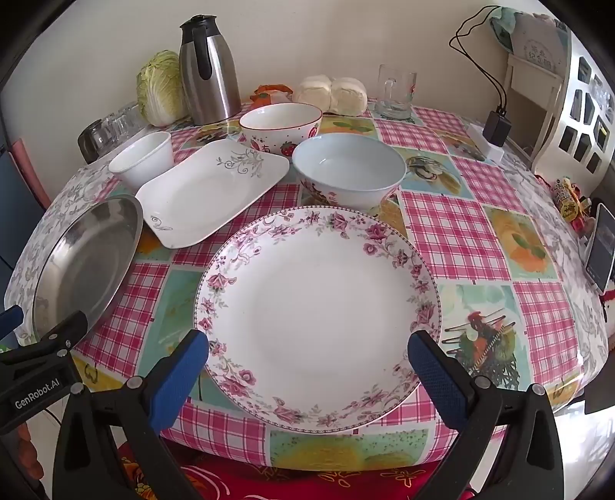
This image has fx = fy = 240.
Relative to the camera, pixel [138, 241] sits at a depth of 7.5 inches.
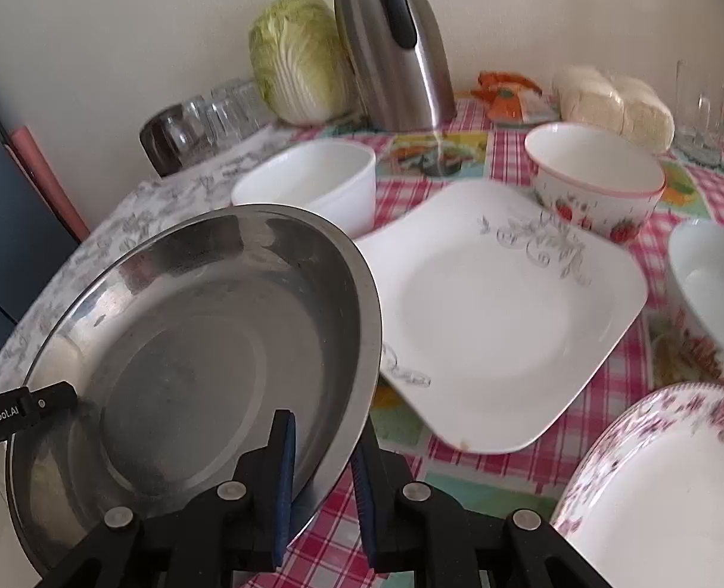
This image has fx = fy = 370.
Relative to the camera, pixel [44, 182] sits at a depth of 38.9 inches.
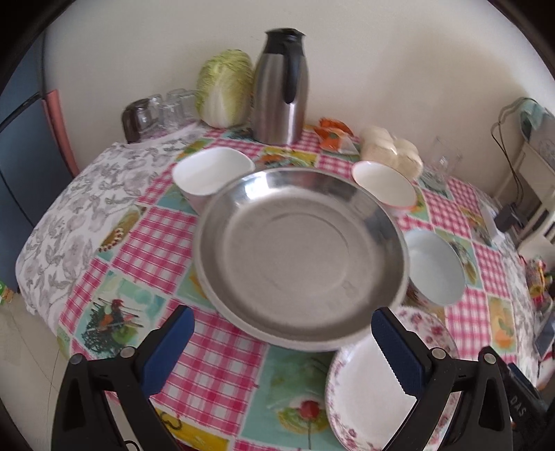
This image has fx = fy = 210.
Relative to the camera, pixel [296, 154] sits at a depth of 16.7 inches.
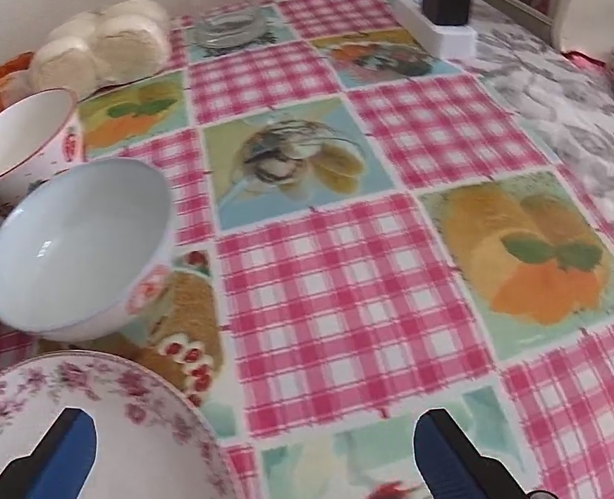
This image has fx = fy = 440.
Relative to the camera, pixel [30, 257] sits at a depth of 8.4 inches.
